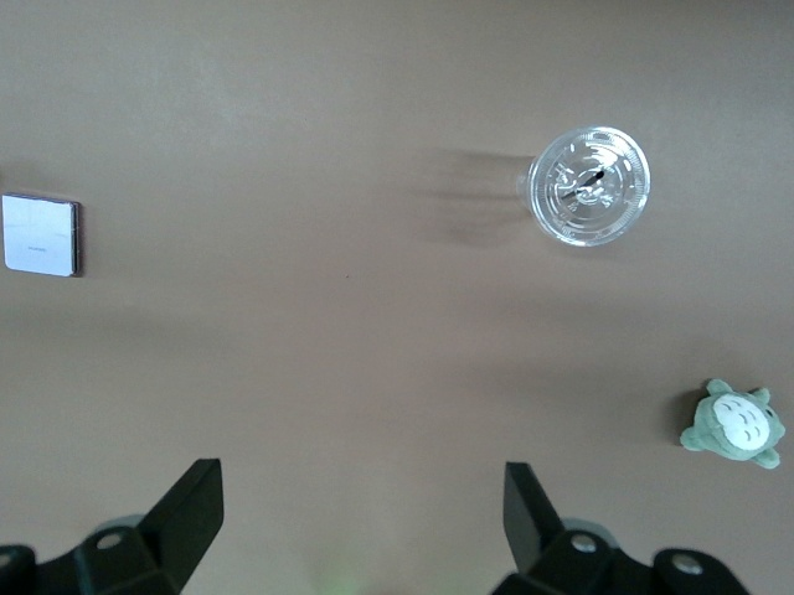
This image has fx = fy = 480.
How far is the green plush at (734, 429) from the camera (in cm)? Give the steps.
Actual size ≈ 7.5 cm
Endpoints: (728, 457), (743, 393)
Size in the image = √((743 - 728)² + (457 - 393)²) = 66 px
Distance from the camera = focal length · actual size / size in the image = 480 · 7.5 / 66 = 54.5 cm
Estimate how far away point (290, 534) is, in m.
0.649
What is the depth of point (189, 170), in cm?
53.2
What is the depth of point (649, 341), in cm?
57.5
